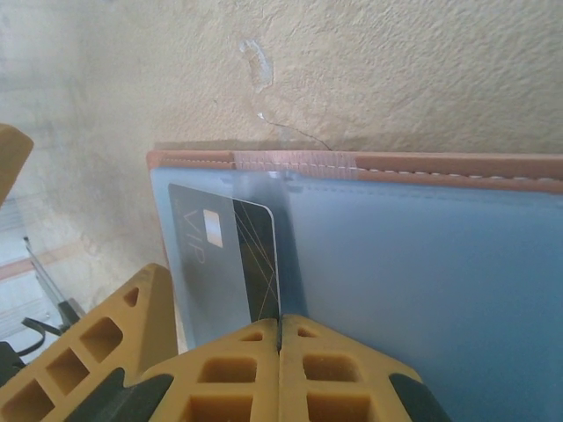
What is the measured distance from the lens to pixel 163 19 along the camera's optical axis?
11.4cm

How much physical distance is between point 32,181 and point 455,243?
1.431 feet

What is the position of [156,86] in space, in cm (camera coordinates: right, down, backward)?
(-4.6, -4.6, -13.0)

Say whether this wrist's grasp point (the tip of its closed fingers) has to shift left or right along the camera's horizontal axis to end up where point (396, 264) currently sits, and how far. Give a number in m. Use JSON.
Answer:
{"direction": "right", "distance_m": 0.024}

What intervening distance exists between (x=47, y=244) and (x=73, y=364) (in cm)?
39.1

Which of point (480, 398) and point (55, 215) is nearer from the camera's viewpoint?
point (480, 398)

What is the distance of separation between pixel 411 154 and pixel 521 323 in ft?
0.115

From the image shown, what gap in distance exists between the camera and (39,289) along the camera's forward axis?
2.071 feet

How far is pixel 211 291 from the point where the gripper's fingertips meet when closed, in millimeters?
39

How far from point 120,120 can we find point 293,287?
0.399 feet

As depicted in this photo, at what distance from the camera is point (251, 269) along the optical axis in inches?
4.04

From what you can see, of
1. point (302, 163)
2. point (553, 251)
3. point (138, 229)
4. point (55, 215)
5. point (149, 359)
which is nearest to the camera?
point (553, 251)

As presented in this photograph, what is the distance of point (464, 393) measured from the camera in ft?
0.229

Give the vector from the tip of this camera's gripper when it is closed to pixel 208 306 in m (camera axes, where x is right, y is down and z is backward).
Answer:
(-0.027, 0.002, -0.034)

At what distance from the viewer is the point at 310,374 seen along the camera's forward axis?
73 mm

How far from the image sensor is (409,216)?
0.221 feet

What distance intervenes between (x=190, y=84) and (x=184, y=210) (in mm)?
43

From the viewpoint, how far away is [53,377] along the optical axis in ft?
0.324

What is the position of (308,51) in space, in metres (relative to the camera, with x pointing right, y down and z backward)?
(0.007, -0.036, -0.078)

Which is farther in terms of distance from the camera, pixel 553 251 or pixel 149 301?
pixel 149 301

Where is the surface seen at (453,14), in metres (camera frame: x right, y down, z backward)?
(0.028, -0.032, -0.056)

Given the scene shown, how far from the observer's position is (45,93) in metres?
0.239

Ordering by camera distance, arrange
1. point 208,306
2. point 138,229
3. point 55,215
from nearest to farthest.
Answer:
point 208,306 → point 138,229 → point 55,215

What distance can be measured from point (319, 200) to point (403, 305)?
29mm

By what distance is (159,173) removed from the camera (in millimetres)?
128

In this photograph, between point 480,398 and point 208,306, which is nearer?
point 480,398

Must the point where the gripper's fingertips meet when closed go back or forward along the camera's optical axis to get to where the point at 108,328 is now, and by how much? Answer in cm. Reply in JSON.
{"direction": "forward", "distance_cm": 1.8}
